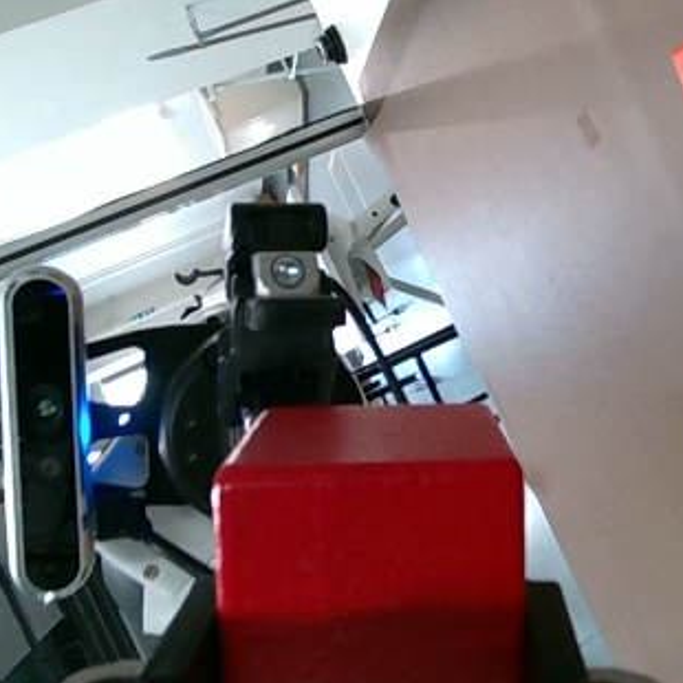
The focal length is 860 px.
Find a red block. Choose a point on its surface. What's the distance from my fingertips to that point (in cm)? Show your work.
Where the fingertips would meet: pixel (385, 626), depth ≈ 16.4 cm
Red block: pixel (371, 523), depth ≈ 13.8 cm
Ahead = object depth - fingertip depth = 13.8 - 16.4 = -2.6 cm
Right of the fingertips ≈ -0.1 cm
Down from the fingertips ≈ -2.6 cm
Total distance = √(ahead² + right² + down²) = √((-2.6)² + (-0.1)² + (-2.6)²) = 3.7 cm
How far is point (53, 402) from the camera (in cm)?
29.7
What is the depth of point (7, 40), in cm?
240.4
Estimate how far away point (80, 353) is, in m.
0.301
